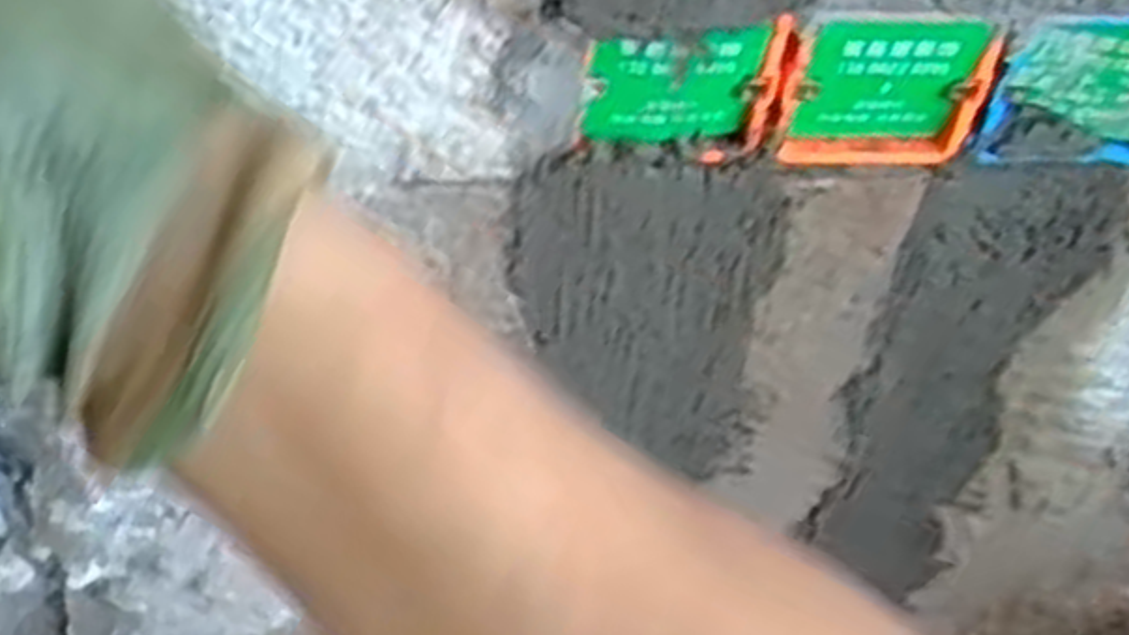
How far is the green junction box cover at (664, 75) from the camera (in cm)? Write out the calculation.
Endpoints: (585, 73), (765, 55)
Physical span ≈ 7.3 cm
Span in the image = √((765 - 585)² + (73 - 55)²) = 181 px
Focal length ≈ 1460 px
Depth = focal length · physical span / span in the image = 1460 · 7.3 / 181 = 58.9 cm
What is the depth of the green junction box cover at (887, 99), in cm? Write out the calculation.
Endpoints: (779, 90), (990, 90)
Physical span ≈ 8.7 cm
Span in the image = 990 - 779 = 211 px
Depth = focal length · physical span / span in the image = 1460 · 8.7 / 211 = 60.2 cm
